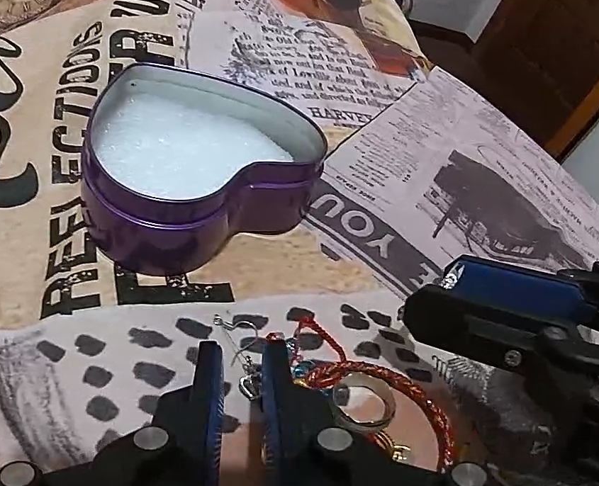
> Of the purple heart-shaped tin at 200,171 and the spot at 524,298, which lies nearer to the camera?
spot at 524,298
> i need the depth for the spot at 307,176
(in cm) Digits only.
17.2
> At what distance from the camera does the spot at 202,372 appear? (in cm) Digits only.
9.9
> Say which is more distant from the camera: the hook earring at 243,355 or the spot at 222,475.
hook earring at 243,355
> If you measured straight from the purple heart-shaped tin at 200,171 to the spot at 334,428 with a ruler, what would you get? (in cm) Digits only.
11.2
